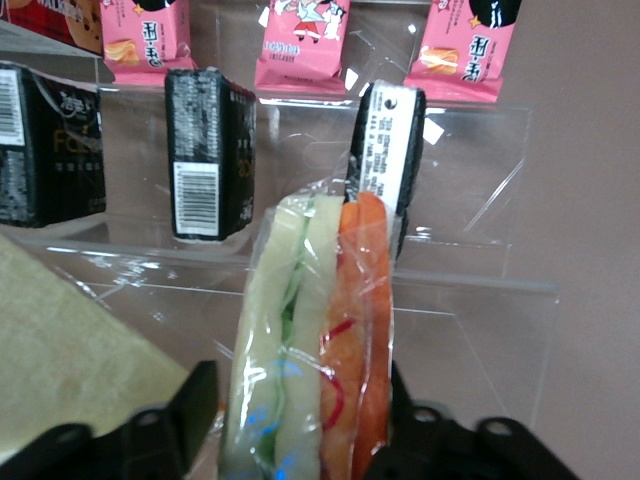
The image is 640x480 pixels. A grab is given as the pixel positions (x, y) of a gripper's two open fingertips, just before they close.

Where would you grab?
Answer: [[149, 155], [296, 168]]

